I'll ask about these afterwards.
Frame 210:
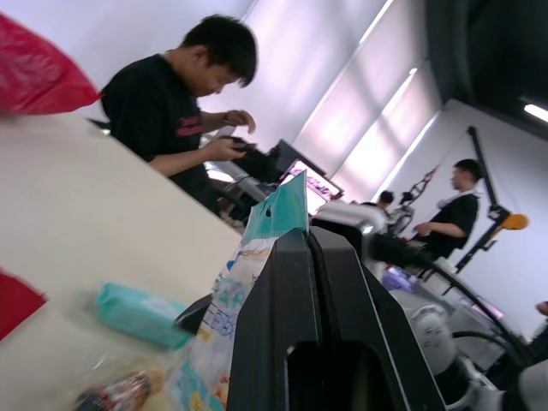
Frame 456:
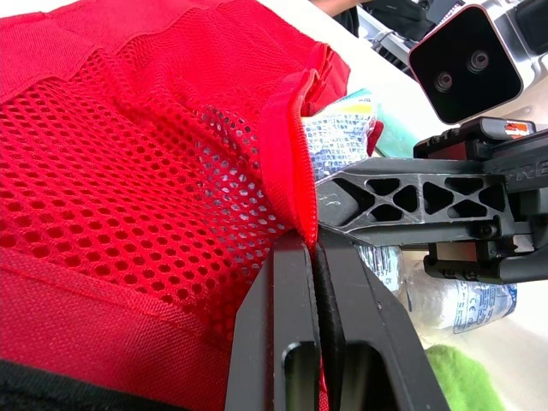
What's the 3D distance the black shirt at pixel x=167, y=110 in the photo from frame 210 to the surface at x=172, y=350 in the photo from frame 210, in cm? Approx. 76.9 cm
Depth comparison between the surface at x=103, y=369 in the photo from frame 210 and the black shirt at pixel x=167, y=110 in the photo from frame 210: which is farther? The black shirt at pixel x=167, y=110 in the photo from frame 210
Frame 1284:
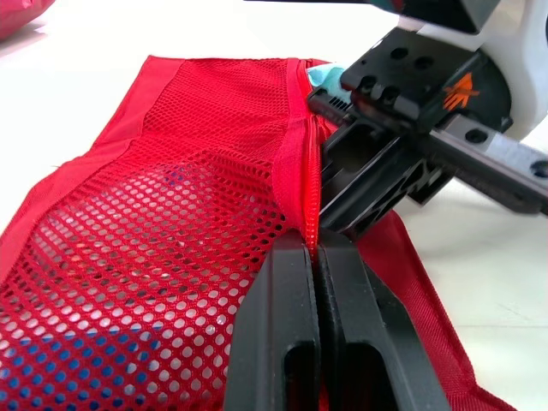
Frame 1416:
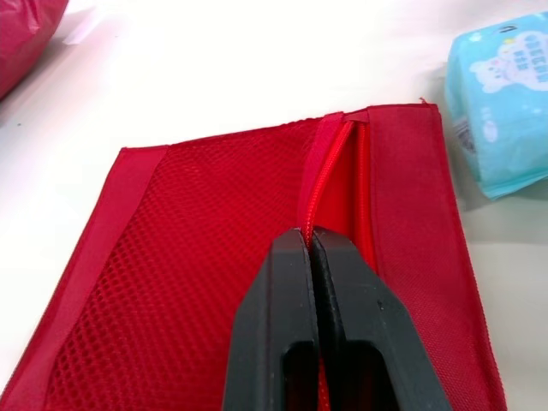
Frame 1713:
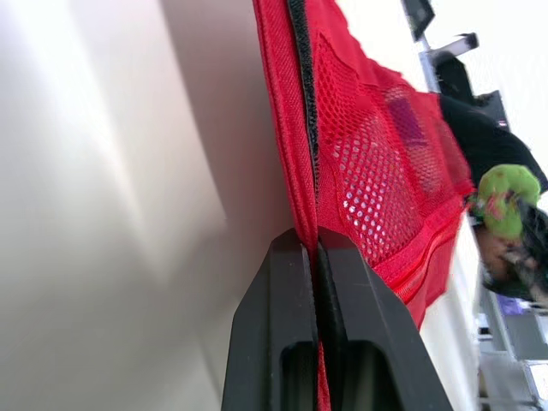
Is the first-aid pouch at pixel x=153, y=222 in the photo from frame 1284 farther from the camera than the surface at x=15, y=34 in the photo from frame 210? No
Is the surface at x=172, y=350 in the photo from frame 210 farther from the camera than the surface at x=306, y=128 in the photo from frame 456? Yes
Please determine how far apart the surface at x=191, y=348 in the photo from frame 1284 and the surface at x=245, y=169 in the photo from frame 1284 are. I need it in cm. Approx. 7.0 cm
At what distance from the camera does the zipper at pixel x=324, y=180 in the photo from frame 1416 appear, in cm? Approx. 12.0 cm
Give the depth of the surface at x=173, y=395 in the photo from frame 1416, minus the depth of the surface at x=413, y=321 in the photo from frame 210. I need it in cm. -17.5 cm
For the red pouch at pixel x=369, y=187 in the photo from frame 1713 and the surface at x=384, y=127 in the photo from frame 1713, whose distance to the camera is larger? The surface at x=384, y=127 in the photo from frame 1713
